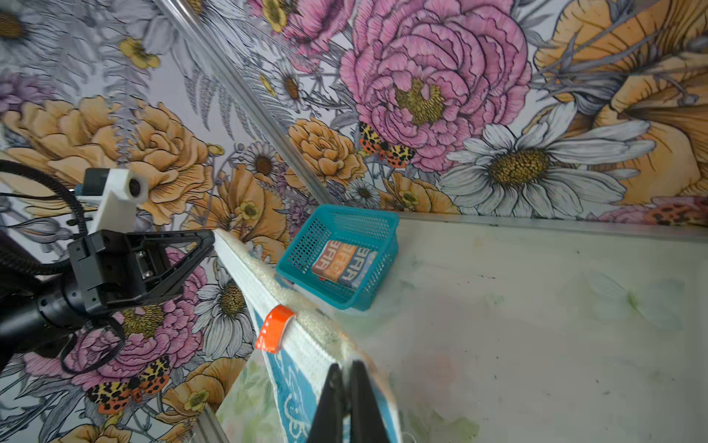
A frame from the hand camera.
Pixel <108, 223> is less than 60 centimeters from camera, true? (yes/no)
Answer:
Yes.
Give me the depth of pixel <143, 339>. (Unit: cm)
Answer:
62.0 centimeters.
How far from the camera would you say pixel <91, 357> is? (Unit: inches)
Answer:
21.9 inches.
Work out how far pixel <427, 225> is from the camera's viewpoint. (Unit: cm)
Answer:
68.5 centimeters.
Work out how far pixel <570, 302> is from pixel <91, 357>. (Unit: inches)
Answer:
38.5 inches.
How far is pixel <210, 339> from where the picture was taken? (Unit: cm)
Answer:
73.3 centimeters.
